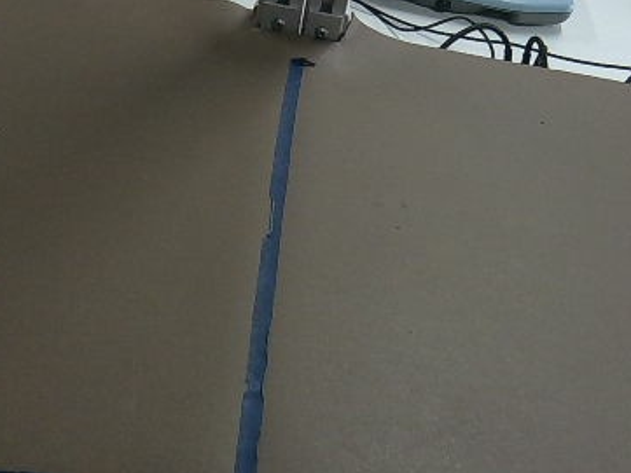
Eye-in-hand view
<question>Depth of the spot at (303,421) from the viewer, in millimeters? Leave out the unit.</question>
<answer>384</answer>
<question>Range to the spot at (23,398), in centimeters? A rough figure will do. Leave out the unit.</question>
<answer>37</answer>
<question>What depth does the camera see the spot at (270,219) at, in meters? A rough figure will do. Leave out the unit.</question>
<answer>0.48</answer>
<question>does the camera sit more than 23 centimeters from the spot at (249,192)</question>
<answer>Yes.</answer>
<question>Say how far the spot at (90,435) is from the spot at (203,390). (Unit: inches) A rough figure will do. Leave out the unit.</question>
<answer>2</answer>
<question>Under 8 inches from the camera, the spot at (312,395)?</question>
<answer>No.</answer>
